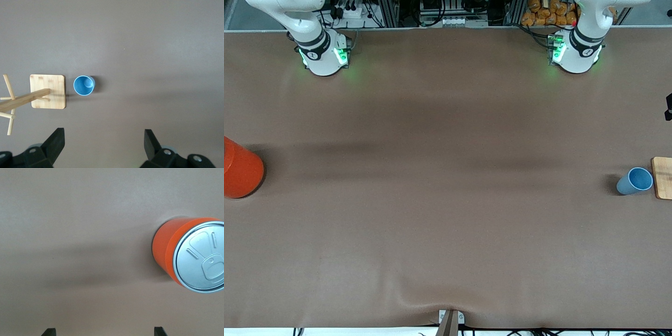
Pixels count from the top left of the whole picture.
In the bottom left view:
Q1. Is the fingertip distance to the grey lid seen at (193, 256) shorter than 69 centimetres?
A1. yes

